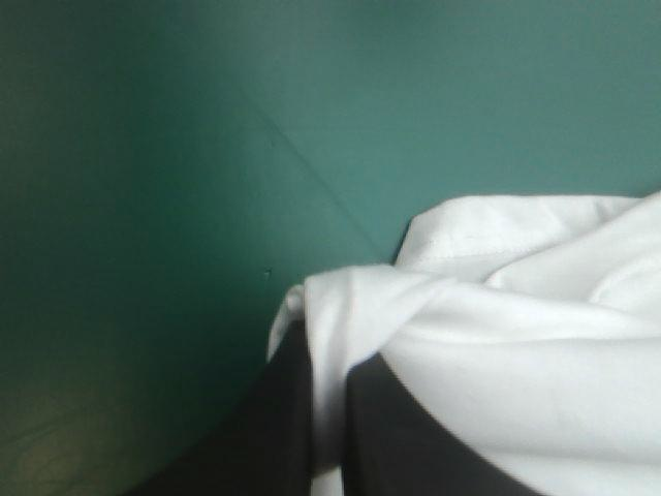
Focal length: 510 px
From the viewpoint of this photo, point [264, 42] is 0.194 meters away.
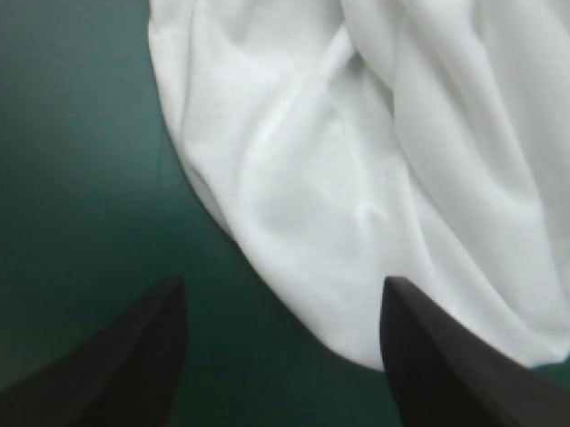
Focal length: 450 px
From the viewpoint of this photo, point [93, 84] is 0.153 meters away.
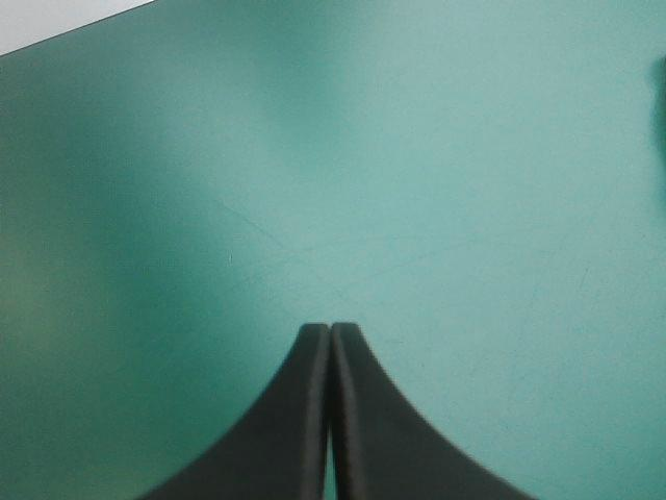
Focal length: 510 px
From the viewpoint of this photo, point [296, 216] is 0.455 meters away.
